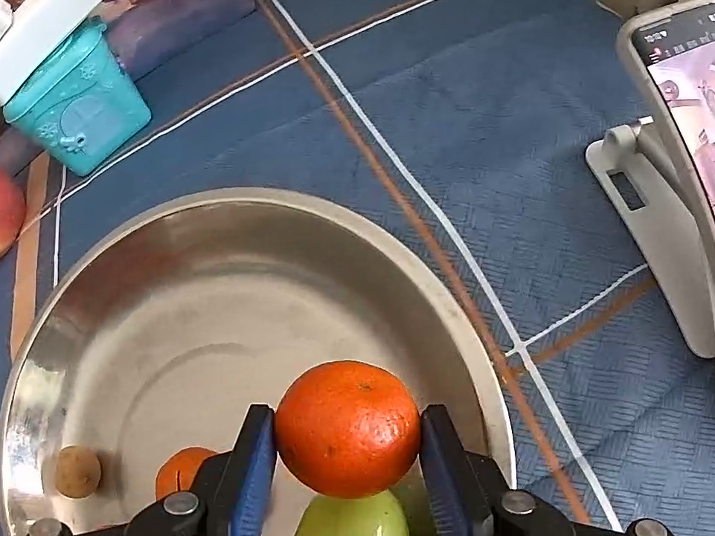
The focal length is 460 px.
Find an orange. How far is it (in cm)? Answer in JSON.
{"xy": [347, 421], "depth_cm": 10.5}
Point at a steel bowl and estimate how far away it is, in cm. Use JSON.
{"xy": [190, 317], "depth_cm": 20.5}
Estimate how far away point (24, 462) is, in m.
0.179
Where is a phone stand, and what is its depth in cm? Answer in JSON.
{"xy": [632, 166], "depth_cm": 17.3}
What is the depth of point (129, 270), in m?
0.203
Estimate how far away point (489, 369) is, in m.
0.133
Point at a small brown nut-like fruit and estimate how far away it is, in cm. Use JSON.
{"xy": [78, 469], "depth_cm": 17.6}
